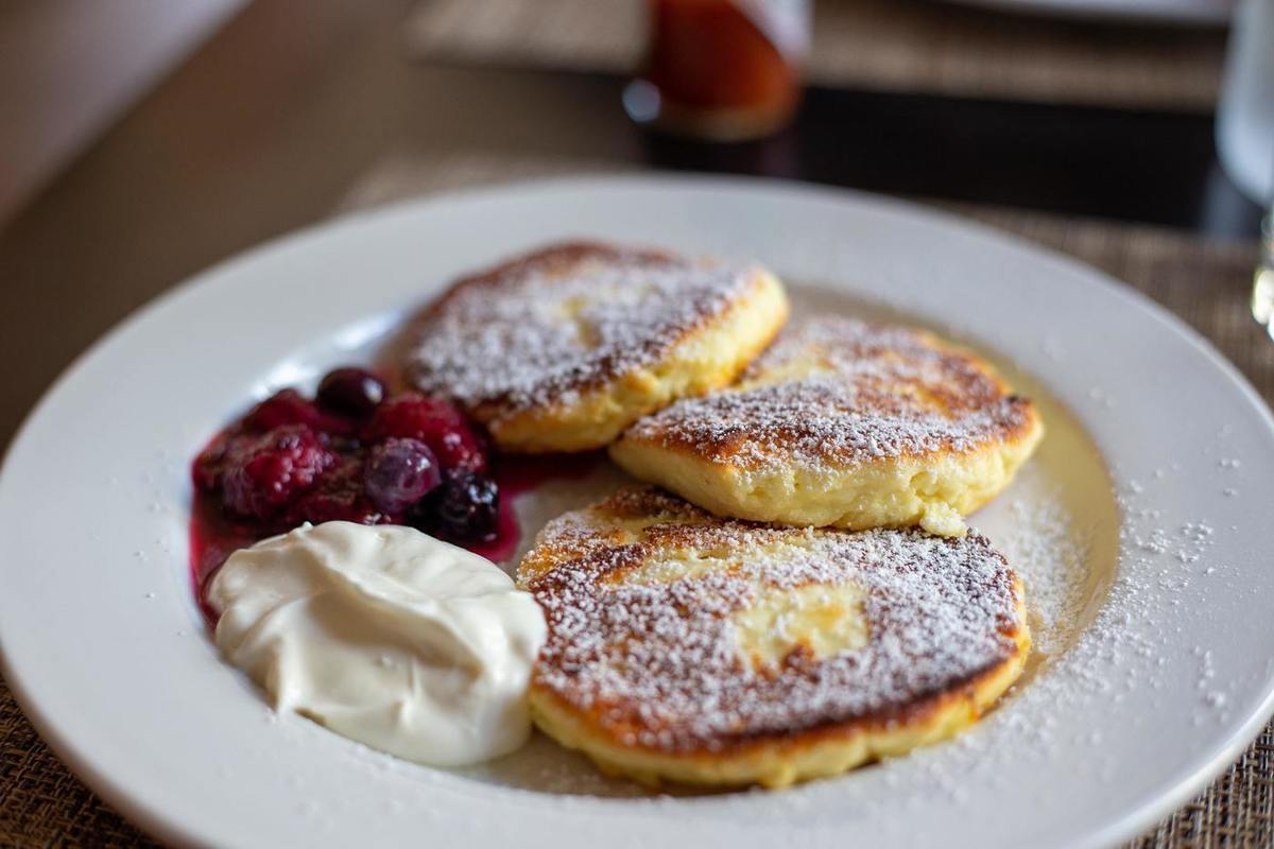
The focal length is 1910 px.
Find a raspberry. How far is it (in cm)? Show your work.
Pixel: (273, 470)
Opposite edges: (223, 497), (321, 443)
Size in pixels = √((321 − 223)² + (497 − 443)²) = 112 px
Actual size ≈ 2.1 cm
Depth = focal length × actual size ÷ size in pixels = 1910 × 2.1 ÷ 112 = 35.8 cm
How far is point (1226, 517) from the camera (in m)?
0.344
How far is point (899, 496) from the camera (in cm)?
33.9
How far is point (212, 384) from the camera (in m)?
0.390
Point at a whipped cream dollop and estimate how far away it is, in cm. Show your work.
Pixel: (383, 639)
Opposite edges: (212, 581), (527, 688)
Size in pixels = √((527 − 212)² + (688 − 581)²) = 333 px
Actual size ≈ 5.4 cm
Depth = focal length × actual size ÷ size in pixels = 1910 × 5.4 ÷ 333 = 31.0 cm
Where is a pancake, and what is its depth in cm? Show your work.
Pixel: (763, 640)
Opposite edges: (549, 637), (1027, 644)
Size in pixels = √((1027 − 549)² + (644 − 637)²) = 478 px
Actual size ≈ 7.8 cm
Depth = focal length × actual size ÷ size in pixels = 1910 × 7.8 ÷ 478 = 31.2 cm
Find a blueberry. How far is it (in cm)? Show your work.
Pixel: (460, 508)
Opposite edges: (413, 521), (498, 499)
Size in pixels = √((498 − 413)² + (521 − 499)²) = 88 px
Actual size ≈ 1.6 cm
Depth = focal length × actual size ÷ size in pixels = 1910 × 1.6 ÷ 88 = 34.7 cm
